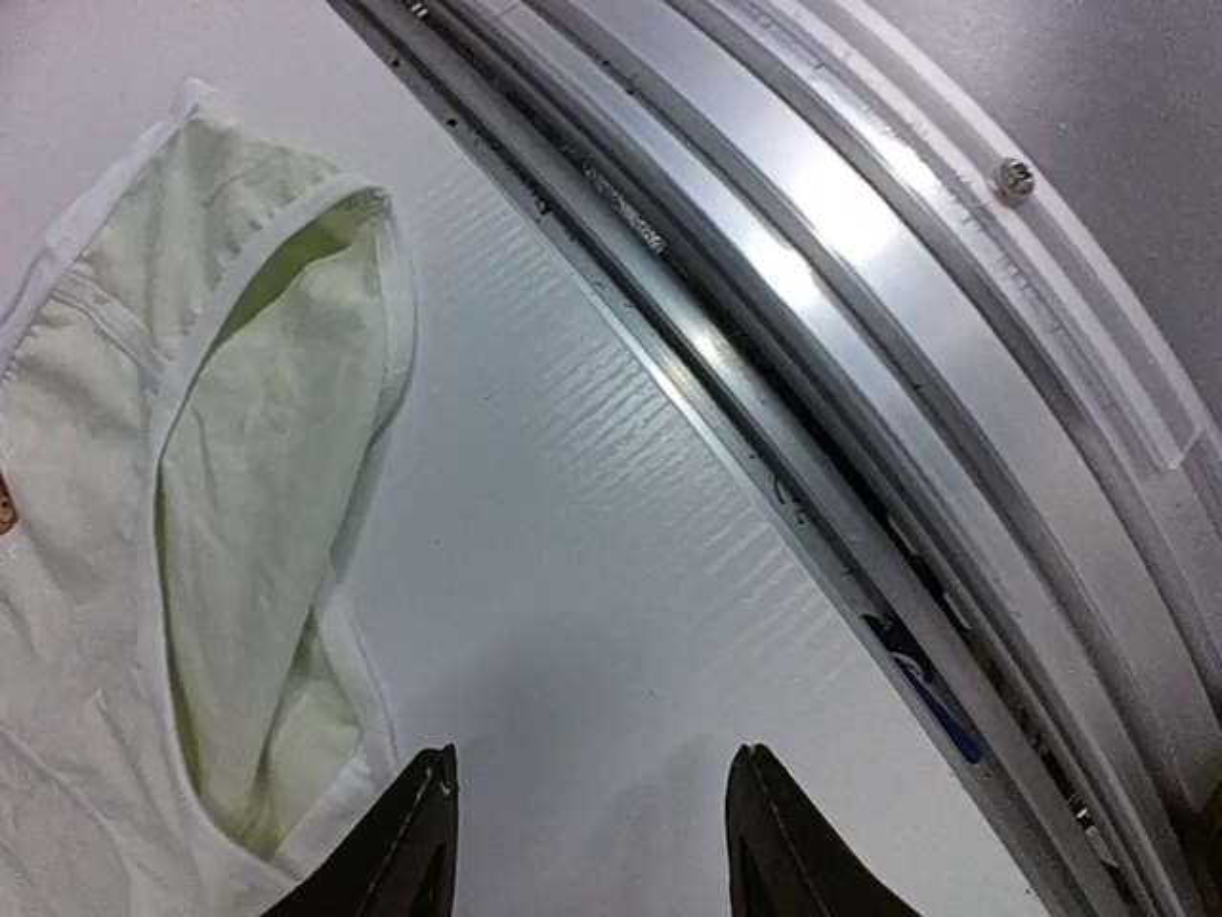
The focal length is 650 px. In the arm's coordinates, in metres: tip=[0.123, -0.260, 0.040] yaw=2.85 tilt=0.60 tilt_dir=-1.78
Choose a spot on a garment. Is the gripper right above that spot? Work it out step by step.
Garment: pixel (205, 333)
Spot straight below the gripper: (603, 717)
Error right in the picture ≈ -0.105 m
Error up in the picture ≈ 0.091 m
Picture right, in the arm's axes = (cos(yaw), sin(yaw)) = (cos(2.85), sin(2.85)) = (-0.958, 0.287)
Picture up, in the arm's axes = (-sin(yaw), cos(yaw)) = (-0.287, -0.958)
Move = error right · picture right + error up · picture up = -0.105 · (-0.958, 0.287) + 0.091 · (-0.287, -0.958) = (0.074, -0.117) m
Goal = tip + move = (0.123, -0.260) + (0.074, -0.117) = (0.197, -0.377) m
Length of the move = √(0.074² + (-0.117)²) = 0.138 m
Lined up (within 0.02 m)? 0.138 ≥ 0.02, so no
